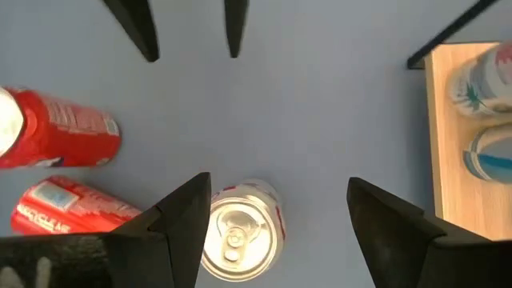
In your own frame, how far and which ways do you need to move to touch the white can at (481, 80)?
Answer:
16.7cm right; 3.2cm up; 11.3cm forward
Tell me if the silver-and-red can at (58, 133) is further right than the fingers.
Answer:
no
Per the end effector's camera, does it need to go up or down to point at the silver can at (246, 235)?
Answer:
down
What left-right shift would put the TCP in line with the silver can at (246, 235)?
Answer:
1.8cm left
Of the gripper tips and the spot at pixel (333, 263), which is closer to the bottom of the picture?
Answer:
the spot at pixel (333, 263)
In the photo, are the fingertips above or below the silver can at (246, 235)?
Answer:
above
